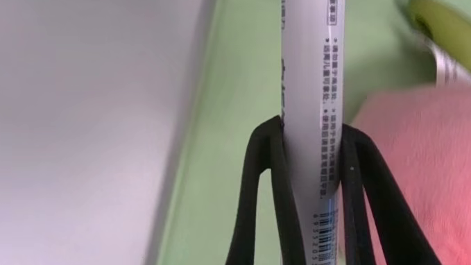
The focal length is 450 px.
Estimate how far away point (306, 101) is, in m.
0.11
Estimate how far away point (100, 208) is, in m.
0.24
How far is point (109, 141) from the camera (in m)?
0.24
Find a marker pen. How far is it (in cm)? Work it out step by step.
Position in the image: (313, 73)
Opposite edges: (281, 117), (342, 117)
Size in the image = 342 - 281 = 61 px
Physical size ≈ 1.6 cm
Distance from the camera = focal length * physical size / size in the image = 450 * 1.6 / 61 = 11.8 cm
